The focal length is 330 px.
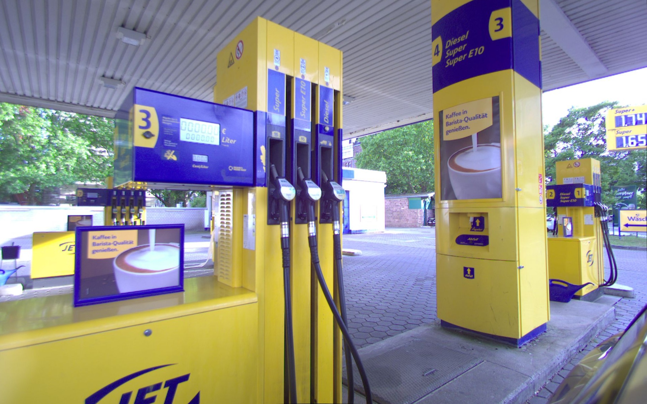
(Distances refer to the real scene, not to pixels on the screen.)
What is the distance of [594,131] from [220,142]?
103 feet

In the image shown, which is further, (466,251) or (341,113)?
(466,251)

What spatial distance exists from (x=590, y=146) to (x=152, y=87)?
27.7m

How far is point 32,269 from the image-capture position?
6.19m

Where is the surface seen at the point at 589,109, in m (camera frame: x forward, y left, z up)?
(22.23, -17.98, 5.68)

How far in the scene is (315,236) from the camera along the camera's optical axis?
34.6 feet

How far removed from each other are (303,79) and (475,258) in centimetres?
1112

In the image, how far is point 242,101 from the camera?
1.40 metres

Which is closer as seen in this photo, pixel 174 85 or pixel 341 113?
pixel 174 85

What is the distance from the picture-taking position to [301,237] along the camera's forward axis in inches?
417

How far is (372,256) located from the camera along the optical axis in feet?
35.3

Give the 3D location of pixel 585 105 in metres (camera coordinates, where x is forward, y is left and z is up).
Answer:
(22.78, -18.13, 6.05)

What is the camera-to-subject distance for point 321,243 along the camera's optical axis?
10686 millimetres

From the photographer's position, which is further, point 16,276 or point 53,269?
point 16,276

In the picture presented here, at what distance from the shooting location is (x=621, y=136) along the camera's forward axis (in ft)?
54.0

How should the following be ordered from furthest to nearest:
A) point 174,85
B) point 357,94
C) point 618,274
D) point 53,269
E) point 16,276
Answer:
point 618,274
point 16,276
point 53,269
point 357,94
point 174,85

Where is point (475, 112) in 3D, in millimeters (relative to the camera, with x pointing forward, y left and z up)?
(3454, -1617, 846)

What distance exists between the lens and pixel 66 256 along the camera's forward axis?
6.60 m

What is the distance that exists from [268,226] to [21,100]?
12914 mm

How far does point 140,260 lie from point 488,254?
11387 millimetres

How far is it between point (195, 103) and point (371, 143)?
39746mm

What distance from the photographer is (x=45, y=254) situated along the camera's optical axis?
6415mm

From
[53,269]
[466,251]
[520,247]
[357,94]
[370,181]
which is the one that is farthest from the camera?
[370,181]
